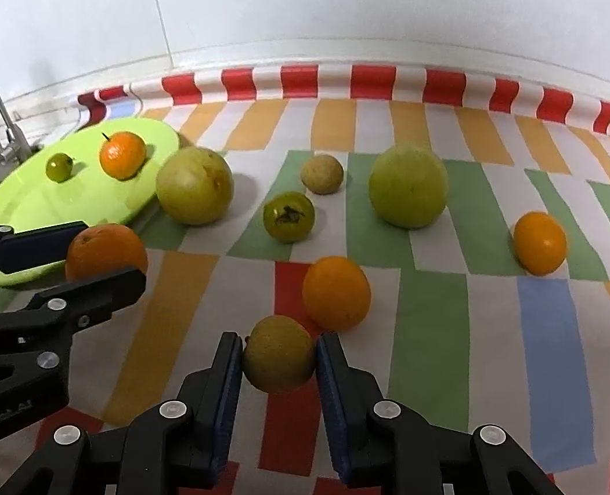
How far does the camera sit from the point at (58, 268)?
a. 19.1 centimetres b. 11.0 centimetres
a. 19.1 centimetres
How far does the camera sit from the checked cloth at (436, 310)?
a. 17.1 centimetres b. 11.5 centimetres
a. 17.1 centimetres
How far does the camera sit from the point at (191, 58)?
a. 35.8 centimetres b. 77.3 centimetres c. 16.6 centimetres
a. 35.8 centimetres
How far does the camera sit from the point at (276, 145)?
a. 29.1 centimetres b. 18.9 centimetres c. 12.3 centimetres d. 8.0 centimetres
a. 29.1 centimetres
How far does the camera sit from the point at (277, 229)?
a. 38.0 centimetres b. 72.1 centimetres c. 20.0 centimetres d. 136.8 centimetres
c. 20.0 centimetres
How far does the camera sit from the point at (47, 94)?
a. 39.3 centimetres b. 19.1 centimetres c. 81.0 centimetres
a. 39.3 centimetres
